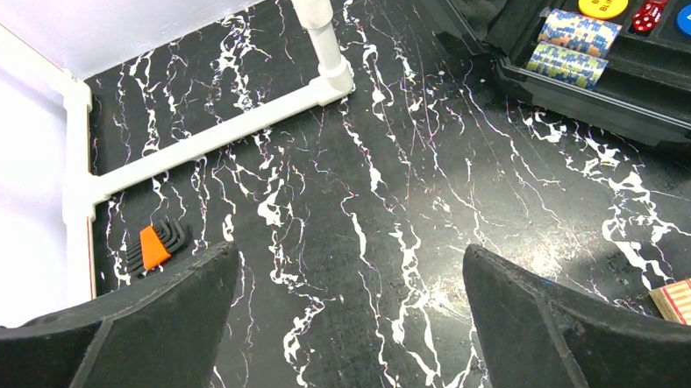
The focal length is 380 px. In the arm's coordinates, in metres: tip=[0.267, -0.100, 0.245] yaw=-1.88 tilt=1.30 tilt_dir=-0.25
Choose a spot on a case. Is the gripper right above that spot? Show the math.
Case: at (660, 99)
Going straight down, the gripper lands at: (404, 321)
Offset right in the image ≈ 0.261 m
Offset up in the image ≈ 0.198 m
Image right, in the arm's axes = (cos(yaw), sin(yaw)) = (cos(-1.88), sin(-1.88)) = (-0.304, -0.953)
Image up, in the arm's axes = (-sin(yaw), cos(yaw)) = (0.953, -0.304)
Move = offset right · image right + offset up · image up = 0.261 · (-0.304, -0.953) + 0.198 · (0.953, -0.304) = (0.109, -0.309) m
Goal = tip + move = (0.267, -0.100) + (0.109, -0.309) = (0.376, -0.409) m
Length of the move = √(0.109² + (-0.309)²) = 0.328 m
Lined up (within 0.02 m)? 0.328 ≥ 0.02, so no
